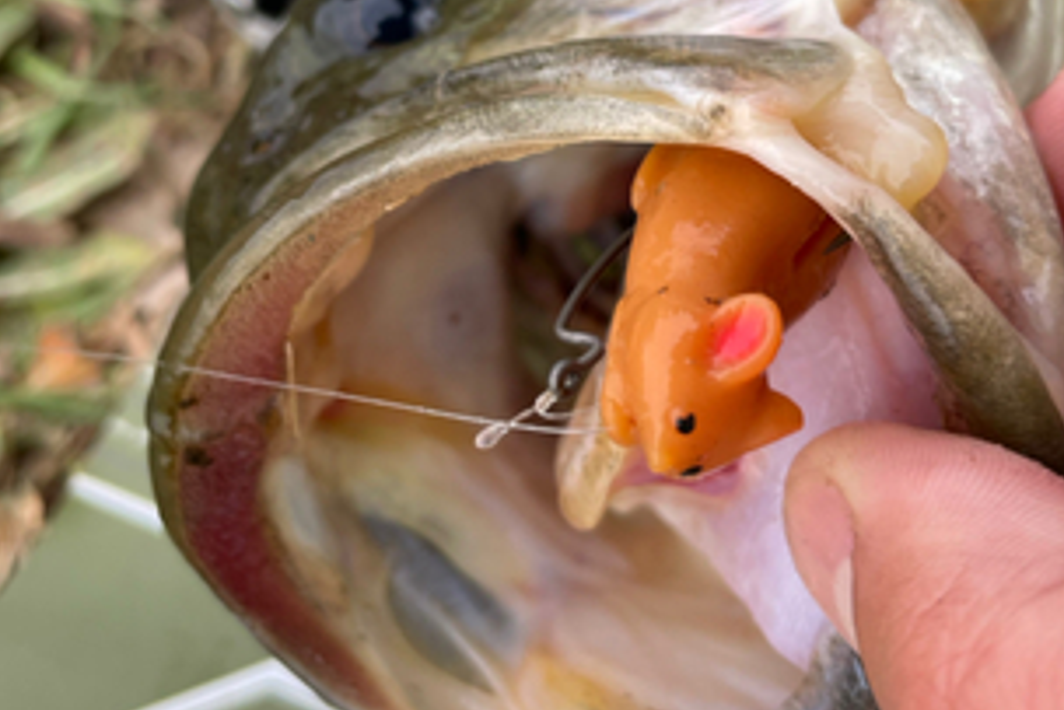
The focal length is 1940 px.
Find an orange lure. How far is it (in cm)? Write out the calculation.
Position in the image: (712, 306)
Endpoints: (677, 473), (740, 155)
Size in the image = √((740 − 677)² + (473 − 155)²) = 324 px
Physical size ≈ 3.6 cm
Depth = focal length × physical size / size in the image = 1940 × 3.6 / 324 = 21.6 cm
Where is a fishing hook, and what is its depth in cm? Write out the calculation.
Position in the image: (565, 368)
Endpoints: (491, 449), (631, 229)
Size in the image = √((631 − 491)² + (449 − 229)²) = 261 px
Physical size ≈ 3.5 cm
Depth = focal length × physical size / size in the image = 1940 × 3.5 / 261 = 26.0 cm
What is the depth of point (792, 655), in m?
0.250
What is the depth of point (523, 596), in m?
0.262
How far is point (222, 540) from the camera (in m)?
0.246
